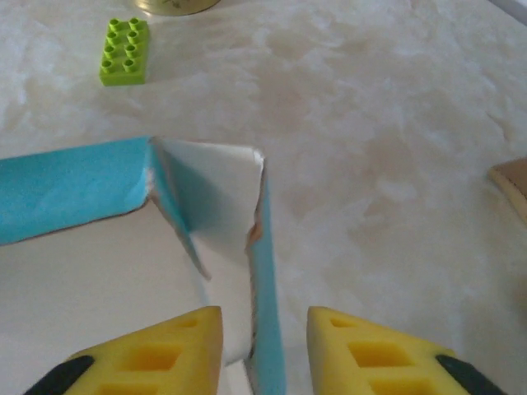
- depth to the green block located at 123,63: 9.5 inches
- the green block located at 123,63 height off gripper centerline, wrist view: 2.4 inches up
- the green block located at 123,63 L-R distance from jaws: 4.1 inches to the left
